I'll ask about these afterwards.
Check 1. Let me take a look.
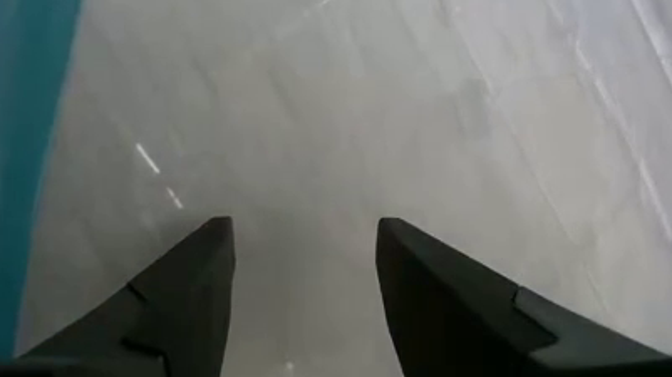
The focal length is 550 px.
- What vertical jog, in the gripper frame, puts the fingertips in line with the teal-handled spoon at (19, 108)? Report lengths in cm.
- 2.9 cm up.
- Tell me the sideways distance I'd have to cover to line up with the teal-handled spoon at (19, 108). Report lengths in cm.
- 5.5 cm to the left.
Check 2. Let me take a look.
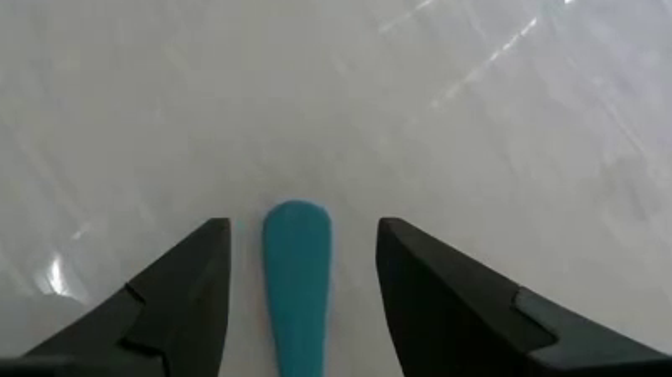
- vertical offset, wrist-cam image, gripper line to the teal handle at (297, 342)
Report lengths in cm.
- 3.5 cm down.
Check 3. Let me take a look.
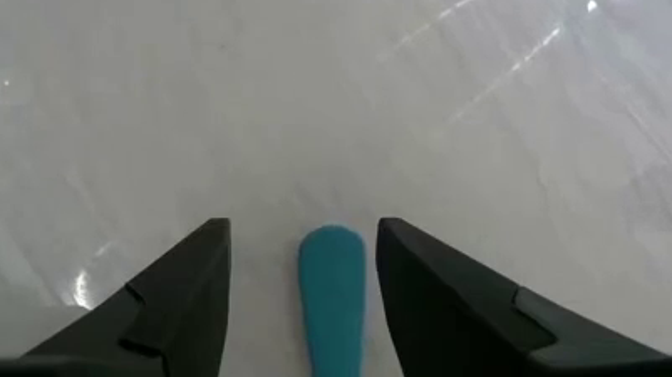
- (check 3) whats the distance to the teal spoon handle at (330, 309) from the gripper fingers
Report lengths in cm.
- Around 3.7 cm.
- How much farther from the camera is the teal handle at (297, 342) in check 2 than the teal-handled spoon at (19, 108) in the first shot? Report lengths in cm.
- 3.5 cm.
